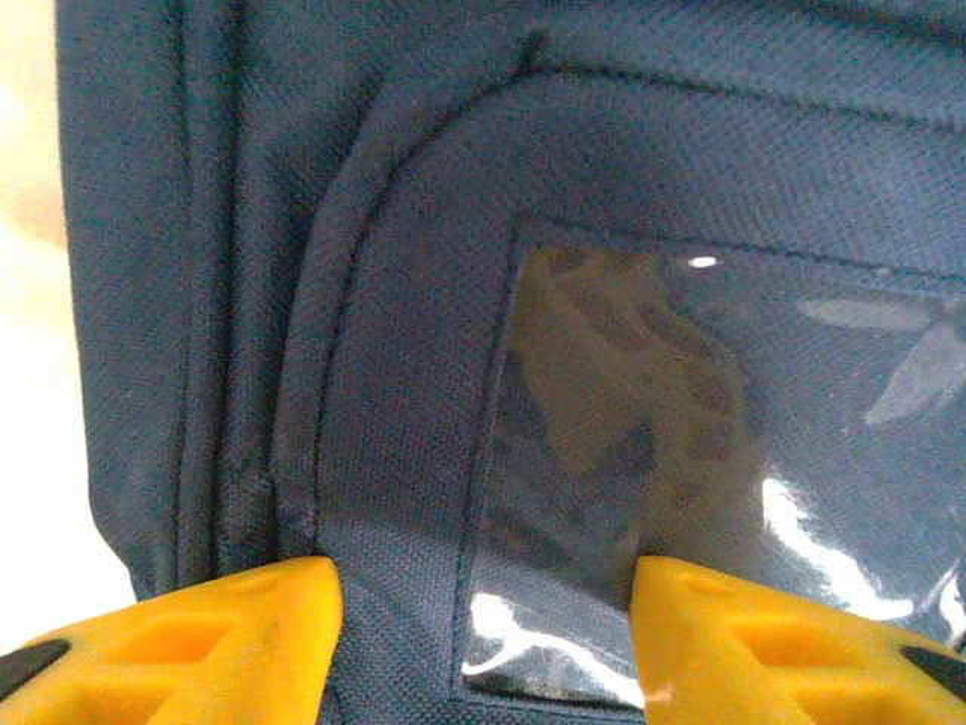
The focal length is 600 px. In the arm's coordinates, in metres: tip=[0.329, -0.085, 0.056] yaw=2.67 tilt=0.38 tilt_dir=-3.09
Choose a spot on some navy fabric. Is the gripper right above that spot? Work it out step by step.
Navy fabric: pixel (313, 188)
Going straight down, the gripper lands at: (478, 584)
Gap right in the picture ≈ -0.021 m
Gap up in the picture ≈ 0.060 m
Picture right, in the arm's axes = (cos(yaw), sin(yaw)) = (cos(2.67), sin(2.67)) = (-0.891, 0.454)
Picture up, in the arm's axes = (-sin(yaw), cos(yaw)) = (-0.454, -0.891)
Move = gap right × picture right + gap up × picture up = -0.021 × (-0.891, 0.454) + 0.060 × (-0.454, -0.891) = (-0.009, -0.063) m
Goal = tip + move = (0.329, -0.085) + (-0.009, -0.063) = (0.320, -0.148) m
Distance to move = √((-0.009)² + (-0.063)²) = 0.064 m
Lined up (within 0.02 m)? 0.064 ≥ 0.02, so no
